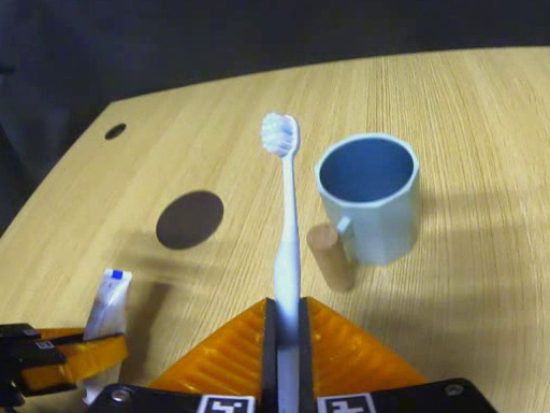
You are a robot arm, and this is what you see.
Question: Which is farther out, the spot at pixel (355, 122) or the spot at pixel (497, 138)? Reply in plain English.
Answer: The farther one is the spot at pixel (355, 122).

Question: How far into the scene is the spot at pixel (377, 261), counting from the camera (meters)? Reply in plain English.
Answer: It's roughly 0.290 metres from the lens.

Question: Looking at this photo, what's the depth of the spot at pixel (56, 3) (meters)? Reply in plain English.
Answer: It's roughly 0.480 metres from the lens.

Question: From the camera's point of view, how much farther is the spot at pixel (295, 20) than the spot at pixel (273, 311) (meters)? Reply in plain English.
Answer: 0.317 metres more distance.

